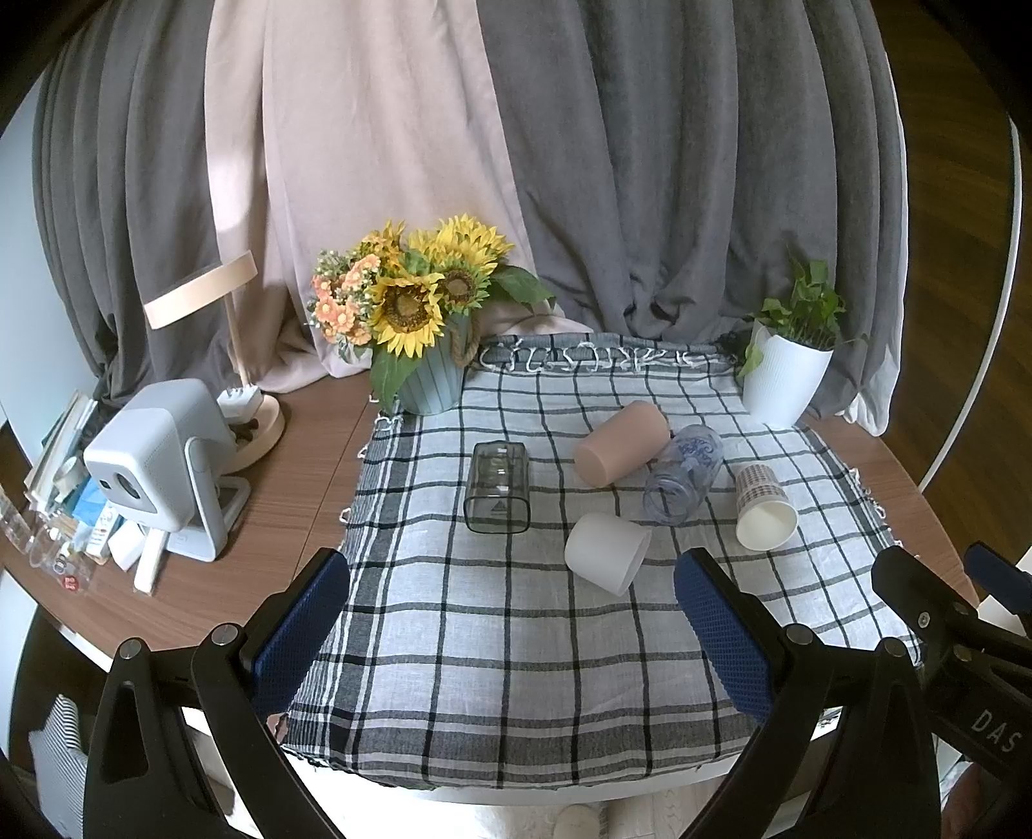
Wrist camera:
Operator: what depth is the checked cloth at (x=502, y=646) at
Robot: 31.4cm
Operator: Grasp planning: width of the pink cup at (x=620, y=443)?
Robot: 7.0cm
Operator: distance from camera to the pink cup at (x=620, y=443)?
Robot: 44.1cm
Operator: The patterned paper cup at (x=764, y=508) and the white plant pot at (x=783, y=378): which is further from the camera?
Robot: the white plant pot
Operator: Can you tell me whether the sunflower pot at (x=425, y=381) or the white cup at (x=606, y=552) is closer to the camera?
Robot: the white cup
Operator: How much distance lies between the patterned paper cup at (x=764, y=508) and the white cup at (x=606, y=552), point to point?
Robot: 18.3cm
